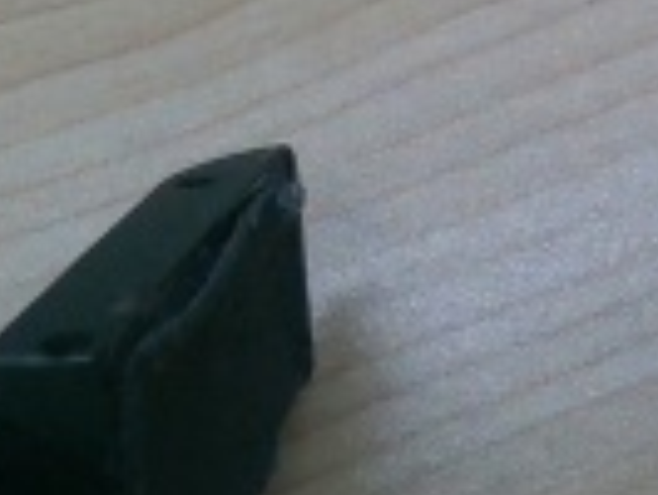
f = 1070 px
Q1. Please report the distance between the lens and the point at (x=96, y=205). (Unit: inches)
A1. The camera is 4.9 in from the point at (x=96, y=205).

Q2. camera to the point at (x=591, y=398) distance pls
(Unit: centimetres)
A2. 10.9 cm, roughly.

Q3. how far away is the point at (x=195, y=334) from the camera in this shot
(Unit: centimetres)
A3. The camera is 7.6 cm from the point at (x=195, y=334).

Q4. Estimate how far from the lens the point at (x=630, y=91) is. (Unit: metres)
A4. Depth: 0.121 m.

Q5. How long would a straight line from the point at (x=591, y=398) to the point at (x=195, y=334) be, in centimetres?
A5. 4.9 cm

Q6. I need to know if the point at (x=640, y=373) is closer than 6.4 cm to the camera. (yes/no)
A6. No

